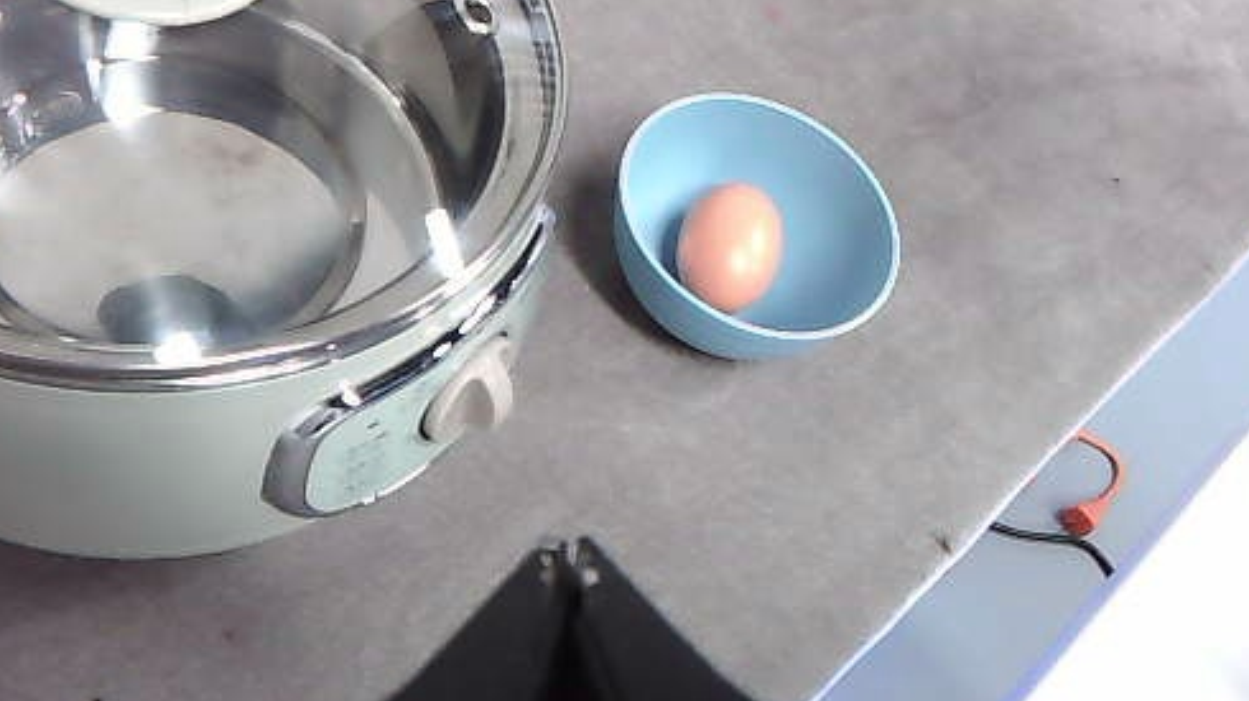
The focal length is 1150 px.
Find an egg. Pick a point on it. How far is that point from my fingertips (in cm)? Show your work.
Where the fingertips would meet: at (566, 577), depth ≈ 13.3 cm
Egg: at (732, 238), depth ≈ 46.8 cm
Forward = object depth − fingertip depth = 46.8 − 13.3 = 33.5 cm
Right of the fingertips ≈ 6.7 cm
Down from the fingertips ≈ -7.0 cm
Straight-line distance = √(forward² + right² + down²) = √(33.5² + 6.7² + (-7.0)²) = 34.9 cm
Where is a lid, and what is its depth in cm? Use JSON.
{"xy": [149, 72], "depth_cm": 41.6}
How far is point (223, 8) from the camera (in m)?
0.299
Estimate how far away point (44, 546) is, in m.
0.346
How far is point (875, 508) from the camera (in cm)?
46.7
